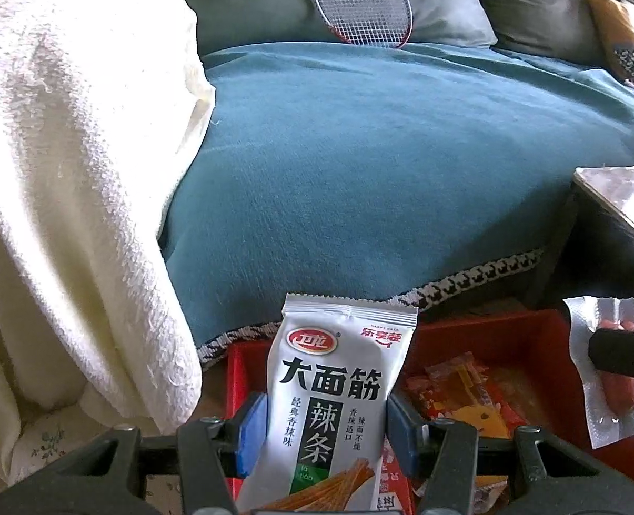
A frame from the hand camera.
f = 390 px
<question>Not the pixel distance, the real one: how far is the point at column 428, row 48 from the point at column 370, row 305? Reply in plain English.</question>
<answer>They're about 67.1 cm apart.</answer>
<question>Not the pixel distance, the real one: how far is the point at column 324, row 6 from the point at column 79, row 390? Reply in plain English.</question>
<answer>They're about 70.5 cm apart.</answer>
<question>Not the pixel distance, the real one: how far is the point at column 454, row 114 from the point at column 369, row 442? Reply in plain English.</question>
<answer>They're about 31.9 cm apart.</answer>
